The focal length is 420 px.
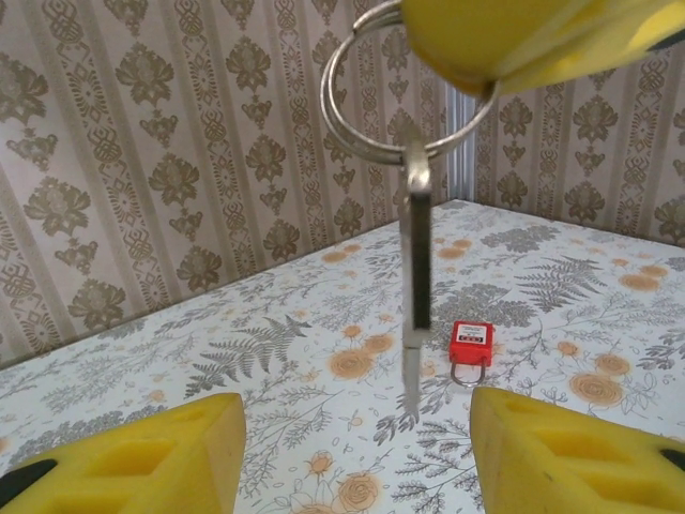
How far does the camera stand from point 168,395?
406 millimetres

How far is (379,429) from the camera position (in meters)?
0.341

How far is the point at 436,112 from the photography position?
82.8cm

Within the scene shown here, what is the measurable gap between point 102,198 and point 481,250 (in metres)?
0.531

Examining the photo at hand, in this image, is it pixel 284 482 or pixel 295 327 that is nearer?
pixel 284 482

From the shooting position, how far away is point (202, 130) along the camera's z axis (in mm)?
578

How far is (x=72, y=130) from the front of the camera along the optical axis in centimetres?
49.1

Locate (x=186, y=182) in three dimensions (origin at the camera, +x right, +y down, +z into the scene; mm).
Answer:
(-224, -106, 584)

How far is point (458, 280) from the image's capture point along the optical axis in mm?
557

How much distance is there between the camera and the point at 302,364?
0.429m

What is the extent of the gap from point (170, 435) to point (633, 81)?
74.3cm

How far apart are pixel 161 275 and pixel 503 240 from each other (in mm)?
520

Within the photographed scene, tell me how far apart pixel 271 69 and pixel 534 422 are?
636 millimetres

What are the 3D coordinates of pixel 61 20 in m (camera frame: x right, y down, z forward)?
(-0.316, -0.263, 0.459)

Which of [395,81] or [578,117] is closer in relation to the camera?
[578,117]

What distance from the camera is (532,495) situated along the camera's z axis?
0.063 meters

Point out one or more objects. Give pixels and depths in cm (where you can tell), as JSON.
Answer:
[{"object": "red padlock", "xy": [471, 343], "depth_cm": 39.9}, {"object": "key ring", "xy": [398, 102]}, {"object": "silver key", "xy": [415, 268]}]

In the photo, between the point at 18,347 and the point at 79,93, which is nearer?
the point at 79,93
